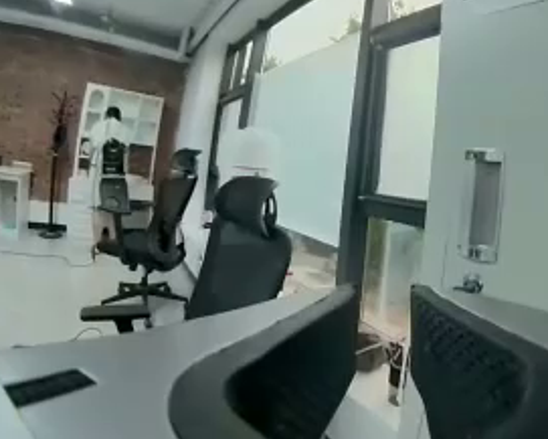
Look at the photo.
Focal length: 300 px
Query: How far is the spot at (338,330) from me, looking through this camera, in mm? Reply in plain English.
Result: The range from the camera to the spot at (338,330) is 104 mm.
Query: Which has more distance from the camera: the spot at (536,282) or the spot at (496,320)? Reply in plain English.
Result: Between the spot at (496,320) and the spot at (536,282), the more distant from the lens is the spot at (536,282).
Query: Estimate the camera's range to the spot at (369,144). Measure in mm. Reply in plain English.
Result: The camera sees the spot at (369,144) at a depth of 1376 mm.
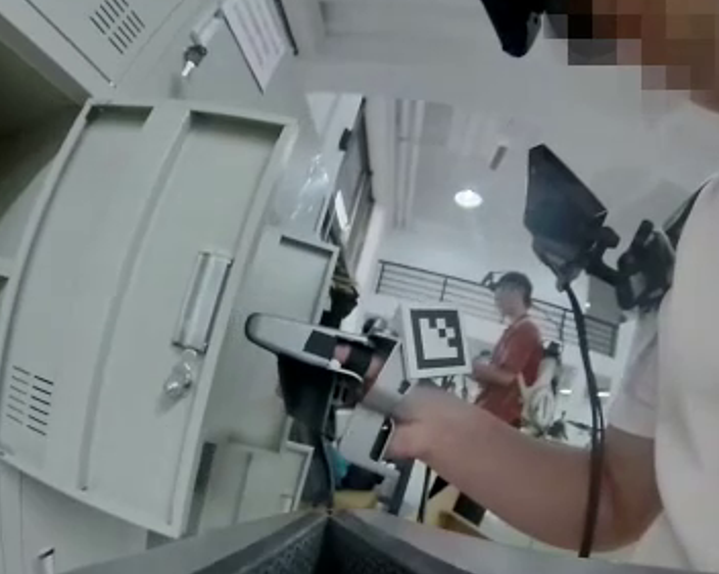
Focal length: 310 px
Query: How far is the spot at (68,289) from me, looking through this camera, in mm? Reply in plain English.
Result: The range from the camera to the spot at (68,289) is 239 mm.
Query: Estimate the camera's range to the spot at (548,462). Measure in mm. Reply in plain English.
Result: The camera sees the spot at (548,462) at a depth of 258 mm.
